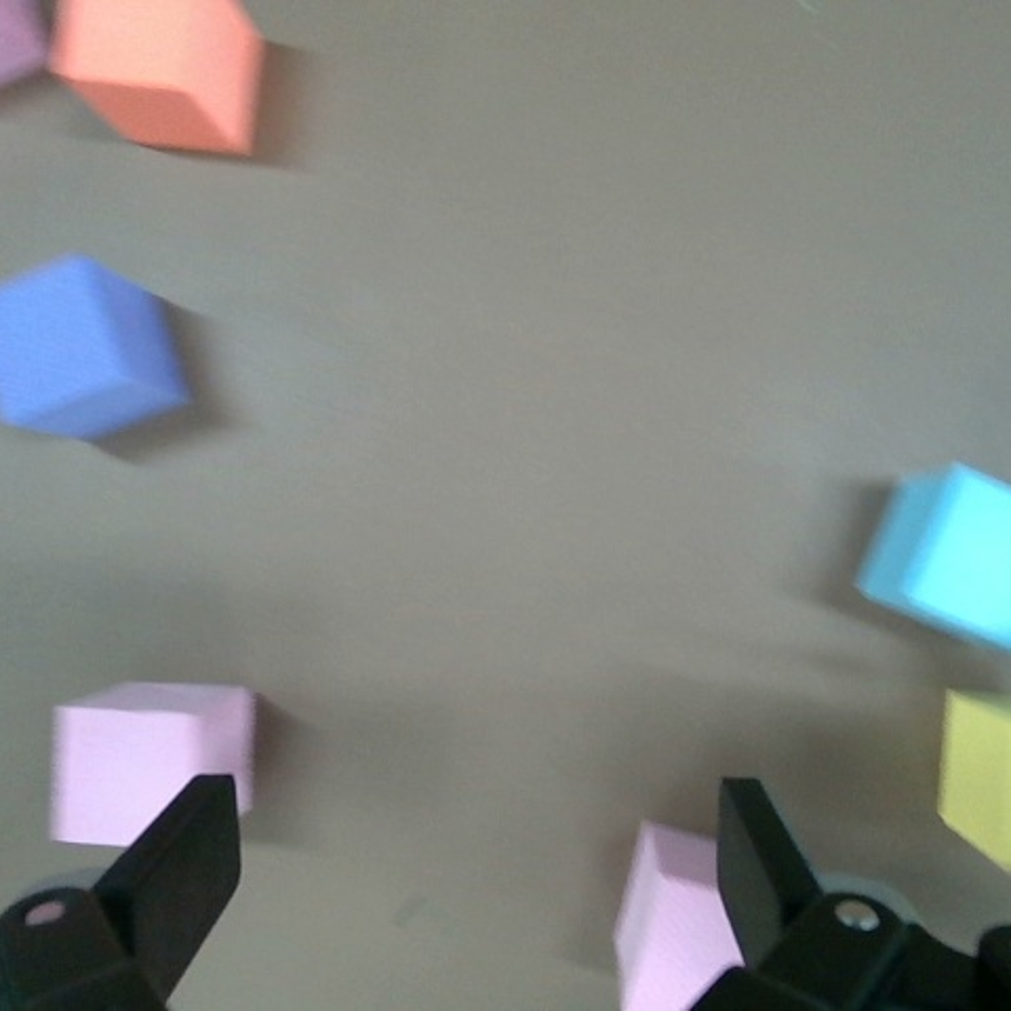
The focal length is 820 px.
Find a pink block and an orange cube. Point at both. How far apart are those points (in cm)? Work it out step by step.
Pink block: pixel (131, 742), depth: about 35.1 cm
Orange cube: pixel (165, 68), depth: about 35.8 cm
Gap across the image: about 29.6 cm
Depth gap = 35.8 - 35.1 = 0.7 cm
Distance = sqrt(gap across the image^2 + depth gap^2) = sqrt(29.6^2 + 0.7^2) = 29.6 cm
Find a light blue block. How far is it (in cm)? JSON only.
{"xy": [974, 557], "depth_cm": 32.9}
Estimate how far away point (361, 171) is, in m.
0.412
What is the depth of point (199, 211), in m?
0.418
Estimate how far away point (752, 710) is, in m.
0.393
